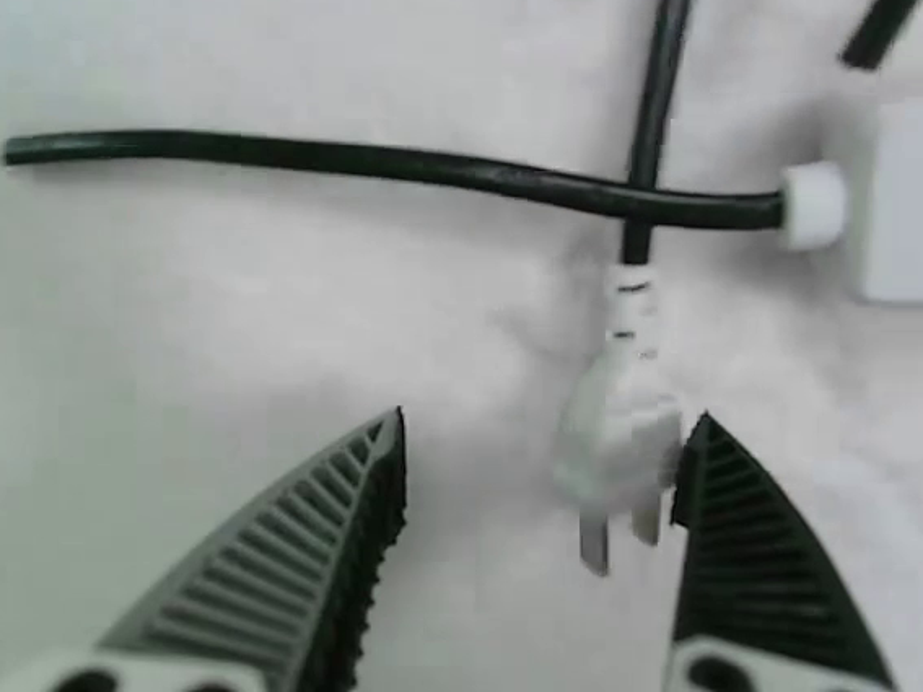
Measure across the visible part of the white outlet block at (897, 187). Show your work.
Real size ≈ 2.9 cm
Endpoints: (897, 103), (897, 303)
Apparent size = 303 - 103 = 200 px
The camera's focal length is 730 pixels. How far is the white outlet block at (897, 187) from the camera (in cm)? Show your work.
Distance from the camera = focal length * real size / apparent size = 730 * 2.9 / 200 = 10.6 cm
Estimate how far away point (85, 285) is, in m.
0.16
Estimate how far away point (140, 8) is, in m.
0.14
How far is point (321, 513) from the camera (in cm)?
10.4
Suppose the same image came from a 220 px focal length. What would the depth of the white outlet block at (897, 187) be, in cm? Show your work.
Distance from the camera = focal length * real size / apparent size = 220 * 2.9 / 200 = 3.2 cm
